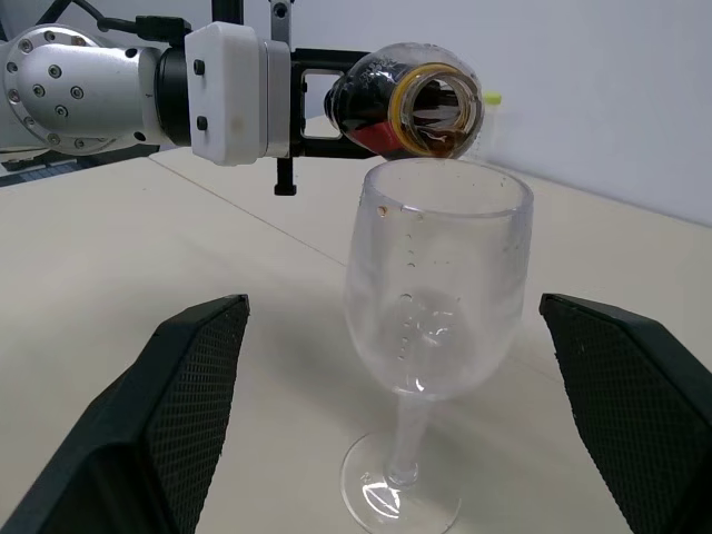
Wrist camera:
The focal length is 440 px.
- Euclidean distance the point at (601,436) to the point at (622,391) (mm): 11
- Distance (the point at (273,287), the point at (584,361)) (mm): 337
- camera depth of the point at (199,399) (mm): 73
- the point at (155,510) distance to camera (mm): 61
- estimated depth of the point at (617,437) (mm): 74
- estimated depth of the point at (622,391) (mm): 73
